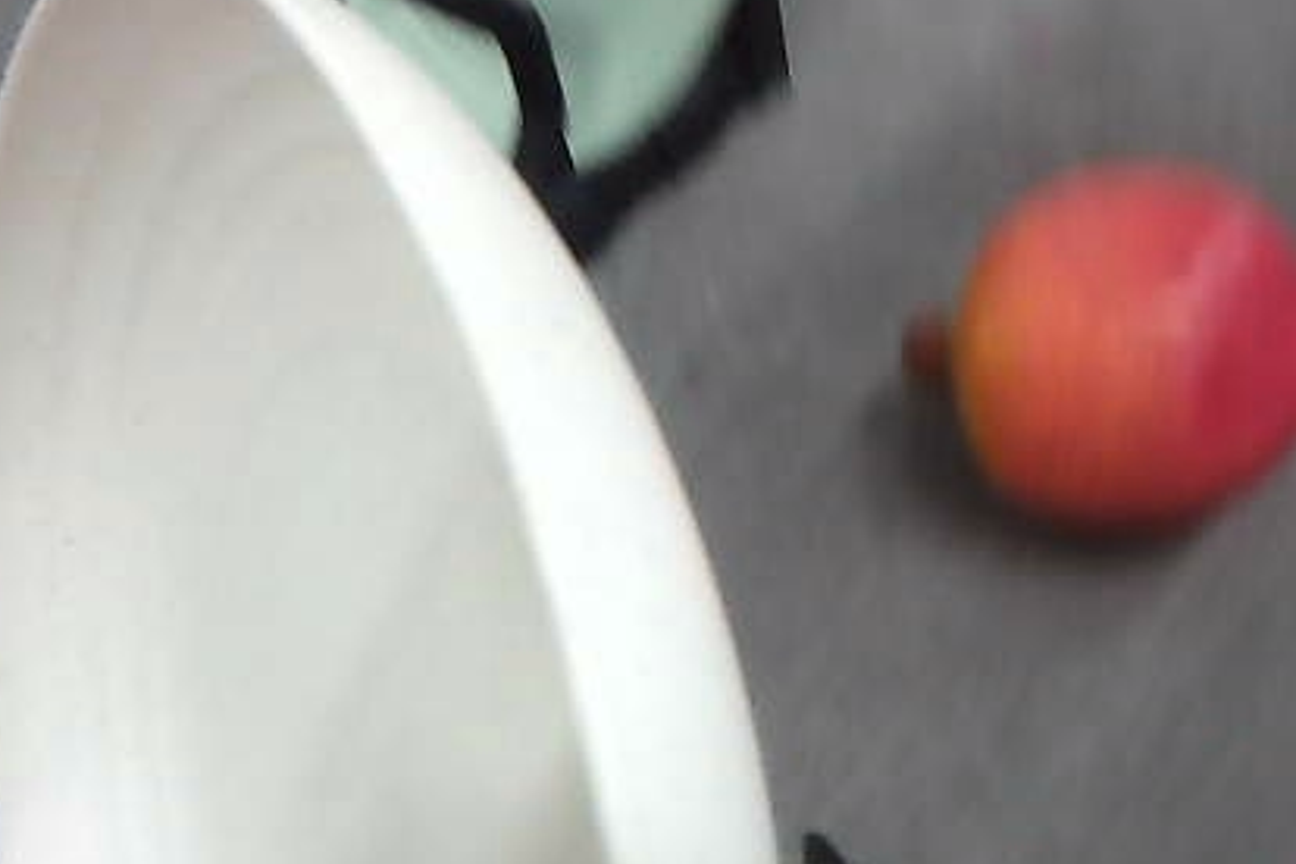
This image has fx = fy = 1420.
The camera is 0.29 m above the work surface.
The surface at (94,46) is 0.20 m above the work surface.
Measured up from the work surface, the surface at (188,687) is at 0.11 m.
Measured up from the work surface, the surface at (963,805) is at 0.00 m.
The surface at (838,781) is 0.00 m above the work surface.
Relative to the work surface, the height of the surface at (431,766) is 0.14 m.
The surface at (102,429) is 0.14 m above the work surface.
